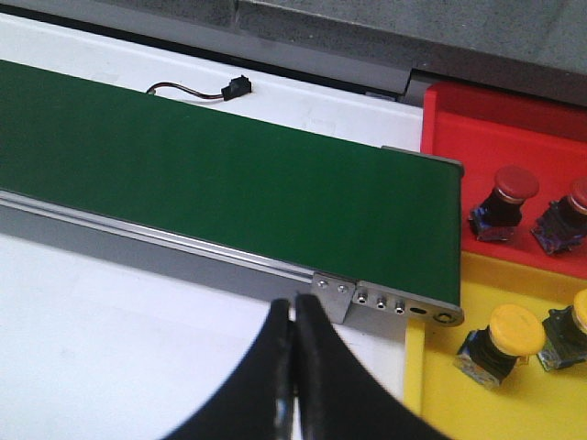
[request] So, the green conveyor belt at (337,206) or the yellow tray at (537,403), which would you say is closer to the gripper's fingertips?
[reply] green conveyor belt
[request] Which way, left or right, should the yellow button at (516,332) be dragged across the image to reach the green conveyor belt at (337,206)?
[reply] left
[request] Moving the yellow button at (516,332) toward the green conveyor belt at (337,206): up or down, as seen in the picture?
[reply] up
